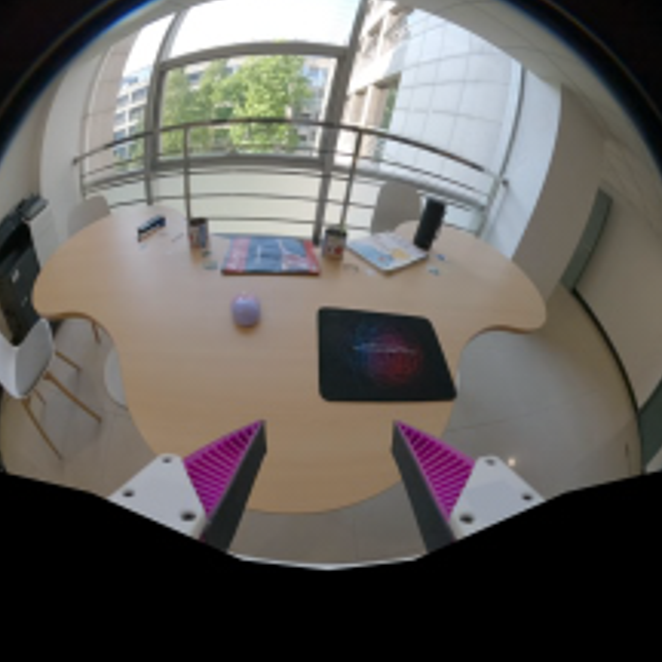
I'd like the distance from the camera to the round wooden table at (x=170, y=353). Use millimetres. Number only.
474
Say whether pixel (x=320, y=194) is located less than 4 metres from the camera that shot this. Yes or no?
yes
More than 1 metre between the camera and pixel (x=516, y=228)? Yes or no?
yes
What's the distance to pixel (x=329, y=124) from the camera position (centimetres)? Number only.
147.6
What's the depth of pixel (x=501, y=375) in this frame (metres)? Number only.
1.610
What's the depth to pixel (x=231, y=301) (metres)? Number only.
0.608
